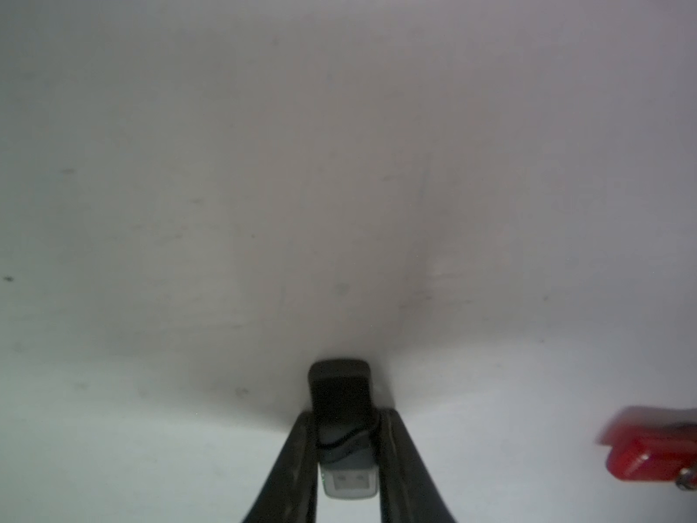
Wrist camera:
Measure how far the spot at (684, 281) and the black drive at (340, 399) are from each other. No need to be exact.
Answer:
roughly 3 in
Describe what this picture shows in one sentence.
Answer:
A dark gripper holds a small black and grey object that looks like a USB drive over a scuffed white surface, with a red object partly visible at the right edge.
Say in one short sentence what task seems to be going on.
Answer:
The gripper seems to be picking up or placing a small drive-like object.
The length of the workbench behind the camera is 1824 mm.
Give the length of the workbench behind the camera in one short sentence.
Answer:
The workbench behind the camera is 1824 mm long.
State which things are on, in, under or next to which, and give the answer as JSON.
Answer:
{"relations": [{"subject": "black and grey drive-like object", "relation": "in", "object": "gripper"}, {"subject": "red object", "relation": "on", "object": "white surface"}]}
